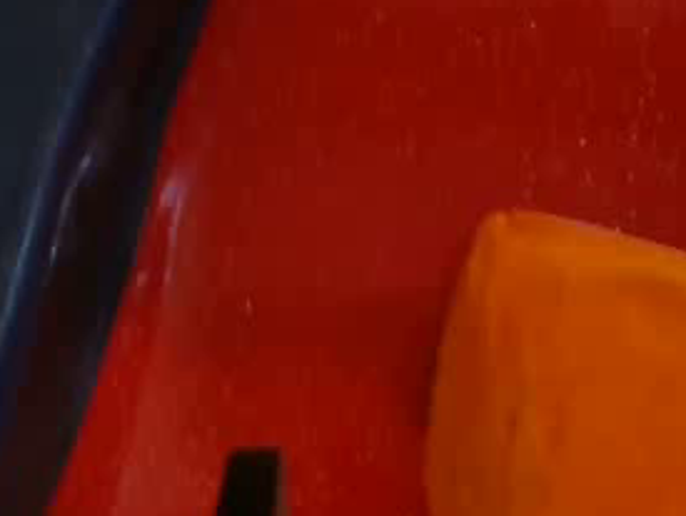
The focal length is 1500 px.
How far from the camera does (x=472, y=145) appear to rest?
0.810ft

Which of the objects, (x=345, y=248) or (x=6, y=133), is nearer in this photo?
(x=6, y=133)

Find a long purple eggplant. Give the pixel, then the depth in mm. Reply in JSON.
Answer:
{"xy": [16, 255], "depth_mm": 218}

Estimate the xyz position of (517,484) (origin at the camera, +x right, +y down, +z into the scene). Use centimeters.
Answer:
(2.1, 2.8, 18.6)

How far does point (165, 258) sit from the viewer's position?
9.90 inches

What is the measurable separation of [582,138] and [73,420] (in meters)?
0.09

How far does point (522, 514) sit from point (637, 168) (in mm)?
78

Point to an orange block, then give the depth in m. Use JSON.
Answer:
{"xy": [662, 437], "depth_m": 0.181}

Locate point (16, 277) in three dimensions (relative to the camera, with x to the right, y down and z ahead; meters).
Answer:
(-0.047, 0.003, 0.218)

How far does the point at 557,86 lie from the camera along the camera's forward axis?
0.25 metres

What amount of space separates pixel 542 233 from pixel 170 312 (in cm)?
7.7

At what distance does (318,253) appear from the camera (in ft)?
0.82

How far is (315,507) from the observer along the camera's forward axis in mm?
246

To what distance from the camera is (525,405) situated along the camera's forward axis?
0.610 ft

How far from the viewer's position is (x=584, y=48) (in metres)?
0.25

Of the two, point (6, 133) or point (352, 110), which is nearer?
point (6, 133)

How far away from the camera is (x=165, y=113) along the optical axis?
9.71 inches

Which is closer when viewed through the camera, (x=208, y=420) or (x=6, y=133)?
(x=6, y=133)
